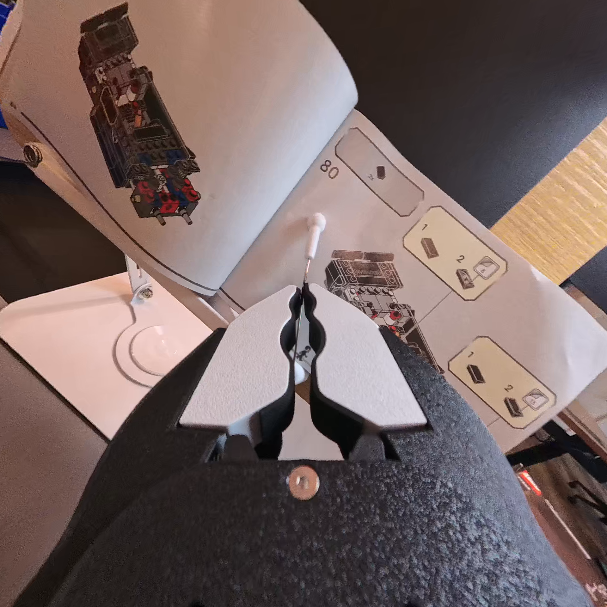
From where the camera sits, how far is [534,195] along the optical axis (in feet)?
0.427

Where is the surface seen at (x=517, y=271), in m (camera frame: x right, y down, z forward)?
(0.111, -0.017, 0.132)

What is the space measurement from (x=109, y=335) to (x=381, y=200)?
28.1 cm

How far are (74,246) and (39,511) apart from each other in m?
0.267

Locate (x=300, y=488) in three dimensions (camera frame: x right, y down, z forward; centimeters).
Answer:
(-0.1, 3.8, 5.2)

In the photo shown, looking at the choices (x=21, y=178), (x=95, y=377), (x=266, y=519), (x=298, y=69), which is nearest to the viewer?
(x=266, y=519)

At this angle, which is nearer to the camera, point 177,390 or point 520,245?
point 177,390

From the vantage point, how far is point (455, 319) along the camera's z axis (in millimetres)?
139

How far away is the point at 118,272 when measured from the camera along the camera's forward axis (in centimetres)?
31.7

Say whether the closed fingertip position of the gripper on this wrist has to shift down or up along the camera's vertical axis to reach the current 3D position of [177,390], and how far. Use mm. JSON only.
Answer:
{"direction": "down", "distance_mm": 33}

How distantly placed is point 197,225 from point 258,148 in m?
0.046

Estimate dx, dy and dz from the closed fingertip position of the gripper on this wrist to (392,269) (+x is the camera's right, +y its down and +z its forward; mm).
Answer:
(49, -10, -4)

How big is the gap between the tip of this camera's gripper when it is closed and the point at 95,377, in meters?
0.215

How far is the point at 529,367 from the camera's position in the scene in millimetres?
136

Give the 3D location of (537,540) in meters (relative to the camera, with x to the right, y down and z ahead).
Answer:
(0.042, 0.042, 0.045)

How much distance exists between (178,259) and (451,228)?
14.3 cm

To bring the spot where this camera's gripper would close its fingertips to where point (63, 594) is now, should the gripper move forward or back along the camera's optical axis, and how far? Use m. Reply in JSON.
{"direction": "back", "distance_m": 0.107}

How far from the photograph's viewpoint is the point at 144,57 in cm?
11.7

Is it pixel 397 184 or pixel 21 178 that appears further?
pixel 21 178

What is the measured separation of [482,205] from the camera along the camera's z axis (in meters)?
0.133

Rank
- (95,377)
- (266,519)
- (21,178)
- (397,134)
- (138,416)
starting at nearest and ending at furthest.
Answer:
(266,519), (138,416), (397,134), (95,377), (21,178)

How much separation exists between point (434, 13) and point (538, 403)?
0.664 ft

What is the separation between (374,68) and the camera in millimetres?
126

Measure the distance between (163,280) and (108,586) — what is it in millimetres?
131

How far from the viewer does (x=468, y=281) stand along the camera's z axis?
13.6 centimetres

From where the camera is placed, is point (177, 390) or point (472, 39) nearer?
point (177, 390)

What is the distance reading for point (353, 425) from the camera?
6.6 cm
